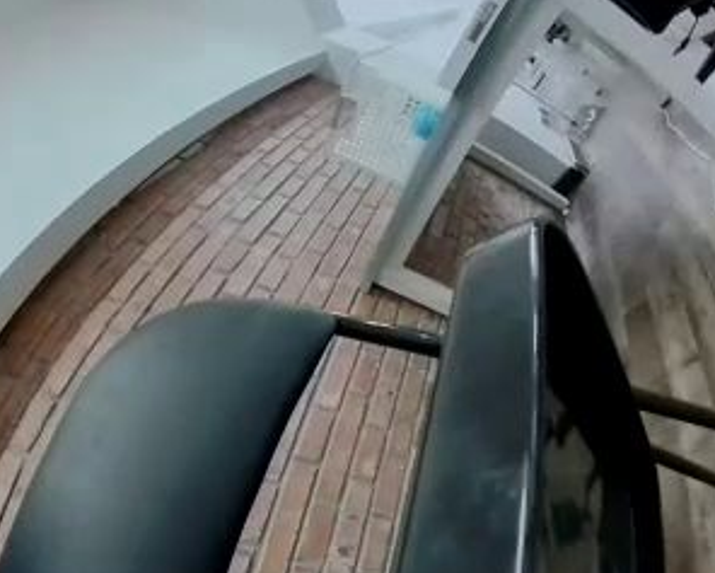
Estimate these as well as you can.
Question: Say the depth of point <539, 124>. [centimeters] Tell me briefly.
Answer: Point <539, 124> lies at roughly 194.2 cm from the camera.

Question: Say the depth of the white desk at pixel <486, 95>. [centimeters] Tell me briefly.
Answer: The white desk at pixel <486, 95> lies at roughly 60.5 cm from the camera.

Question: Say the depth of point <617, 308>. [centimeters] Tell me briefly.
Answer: Point <617, 308> lies at roughly 99.6 cm from the camera.

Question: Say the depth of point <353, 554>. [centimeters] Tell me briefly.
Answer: Point <353, 554> lies at roughly 54.1 cm from the camera.

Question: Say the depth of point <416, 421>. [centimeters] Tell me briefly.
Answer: Point <416, 421> lies at roughly 76.2 cm from the camera.

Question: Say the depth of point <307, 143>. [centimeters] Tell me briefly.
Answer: Point <307, 143> lies at roughly 141.7 cm from the camera.

